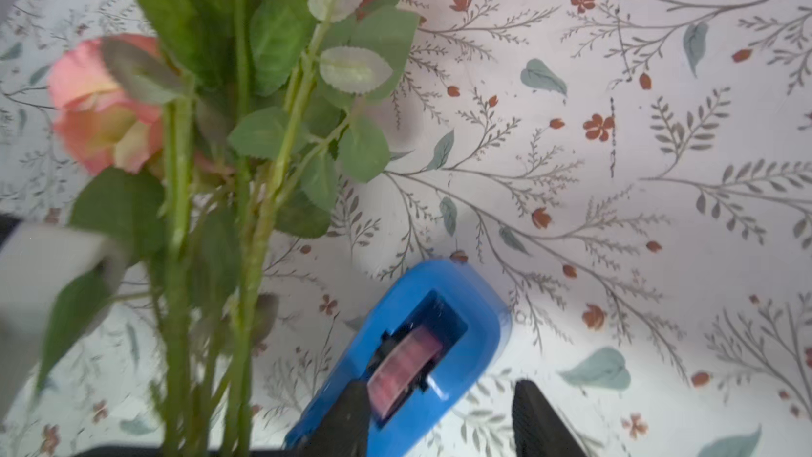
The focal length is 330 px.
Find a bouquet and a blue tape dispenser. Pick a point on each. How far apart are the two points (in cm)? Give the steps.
Bouquet: pixel (211, 120), depth ≈ 13.2 cm
Blue tape dispenser: pixel (433, 334), depth ≈ 14.8 cm
Gap in the image plane ≈ 12.3 cm
Depth gap = 14.8 − 13.2 = 1.6 cm
Straight-line distance = √(gap in the image plane² + depth gap²) = √(12.3² + 1.6²) = 12.4 cm
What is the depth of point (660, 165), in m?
0.18
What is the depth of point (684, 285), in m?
0.17
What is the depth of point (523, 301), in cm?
18.5
